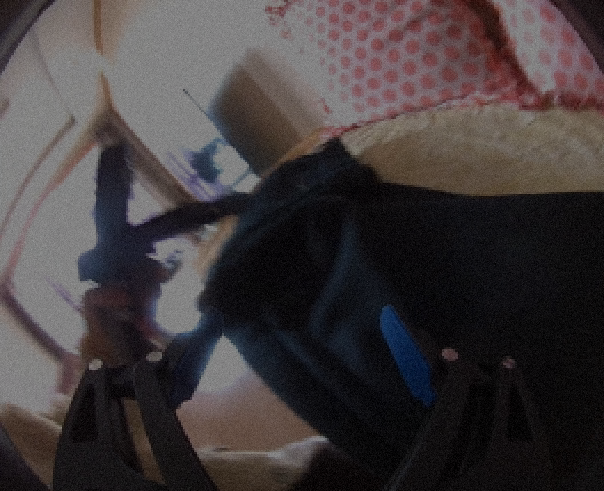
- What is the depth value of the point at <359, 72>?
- 15 inches.
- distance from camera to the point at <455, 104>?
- 11 inches.
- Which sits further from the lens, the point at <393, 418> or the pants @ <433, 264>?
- The pants @ <433, 264>.
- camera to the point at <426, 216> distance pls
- 6 inches.
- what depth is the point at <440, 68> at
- 10 inches.
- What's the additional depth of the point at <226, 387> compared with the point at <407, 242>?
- 45 inches.
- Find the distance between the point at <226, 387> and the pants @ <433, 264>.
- 63 inches.
